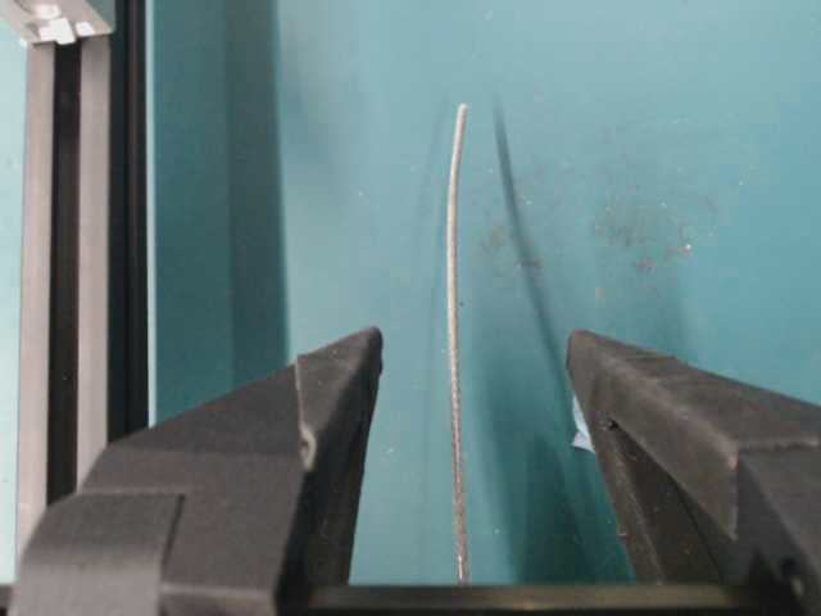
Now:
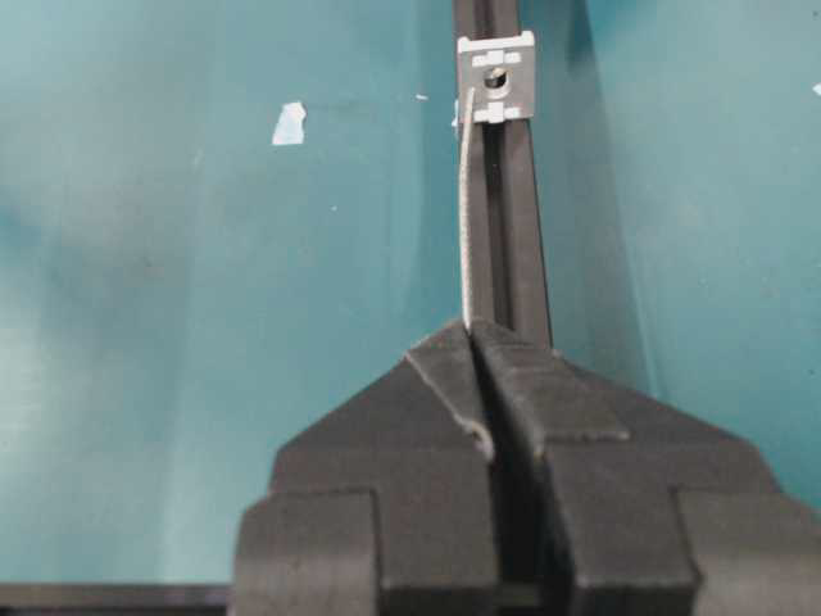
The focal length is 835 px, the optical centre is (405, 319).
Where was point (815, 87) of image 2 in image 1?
out of view
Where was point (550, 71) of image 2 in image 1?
out of view
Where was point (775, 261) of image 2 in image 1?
[439, 180]
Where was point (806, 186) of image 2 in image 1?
[488, 79]
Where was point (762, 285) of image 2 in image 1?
[420, 211]
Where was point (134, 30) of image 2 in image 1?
out of view
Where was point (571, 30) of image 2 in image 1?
out of view
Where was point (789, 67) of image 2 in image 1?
out of view
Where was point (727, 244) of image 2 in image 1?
[390, 158]
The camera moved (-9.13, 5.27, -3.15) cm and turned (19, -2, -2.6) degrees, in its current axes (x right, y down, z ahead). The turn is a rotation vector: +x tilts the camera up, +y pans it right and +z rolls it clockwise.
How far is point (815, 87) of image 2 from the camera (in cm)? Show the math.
Same point in image 1: out of view, so can't triangulate
Depth ≈ 27.1 cm
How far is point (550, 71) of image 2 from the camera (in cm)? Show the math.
Same point in image 1: out of view, so can't triangulate
Depth ≈ 28.8 cm
